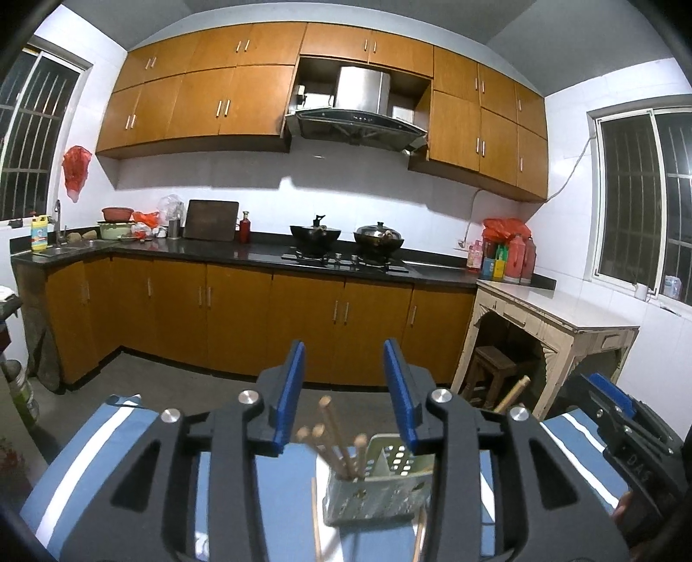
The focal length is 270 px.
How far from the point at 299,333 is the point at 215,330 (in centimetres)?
50.5

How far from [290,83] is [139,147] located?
4.022 feet

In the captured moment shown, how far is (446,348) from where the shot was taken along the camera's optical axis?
156.4cm

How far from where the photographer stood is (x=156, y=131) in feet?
4.174

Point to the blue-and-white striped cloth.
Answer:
[108,449]

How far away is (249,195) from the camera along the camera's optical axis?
5.894ft

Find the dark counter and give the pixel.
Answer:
(259,250)

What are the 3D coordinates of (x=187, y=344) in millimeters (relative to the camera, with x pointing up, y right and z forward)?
(-387, -982, 1409)

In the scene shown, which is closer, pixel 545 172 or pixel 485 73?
pixel 485 73

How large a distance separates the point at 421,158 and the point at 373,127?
416 millimetres

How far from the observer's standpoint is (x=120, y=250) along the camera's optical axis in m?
1.233

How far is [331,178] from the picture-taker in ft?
6.003

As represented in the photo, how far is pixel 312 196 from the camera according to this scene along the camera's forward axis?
184.2cm

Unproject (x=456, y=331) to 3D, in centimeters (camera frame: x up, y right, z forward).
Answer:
(-31.1, 69.4, 153.8)

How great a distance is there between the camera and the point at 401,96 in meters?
1.715

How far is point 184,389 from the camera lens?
1262mm

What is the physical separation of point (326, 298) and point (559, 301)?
1.312 meters

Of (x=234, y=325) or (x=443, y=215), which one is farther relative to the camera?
(x=443, y=215)

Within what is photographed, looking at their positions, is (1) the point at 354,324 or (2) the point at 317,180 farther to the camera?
(2) the point at 317,180

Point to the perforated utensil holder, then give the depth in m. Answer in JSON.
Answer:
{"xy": [380, 488], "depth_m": 0.221}
